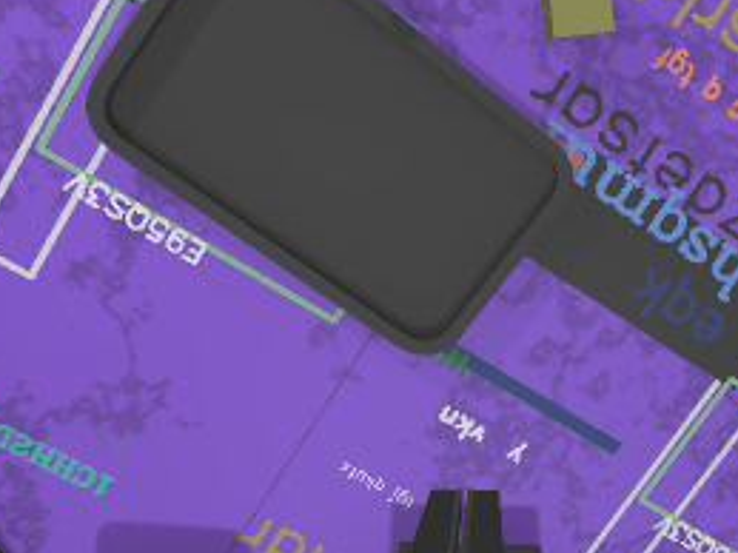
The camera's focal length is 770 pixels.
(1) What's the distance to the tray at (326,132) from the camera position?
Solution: 334 mm.
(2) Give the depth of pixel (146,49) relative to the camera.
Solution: 332 mm.
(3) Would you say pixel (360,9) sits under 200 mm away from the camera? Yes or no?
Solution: No.
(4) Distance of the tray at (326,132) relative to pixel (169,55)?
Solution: 68 mm.
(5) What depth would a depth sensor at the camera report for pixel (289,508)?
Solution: 381 mm.
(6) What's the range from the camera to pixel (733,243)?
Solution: 333 mm.
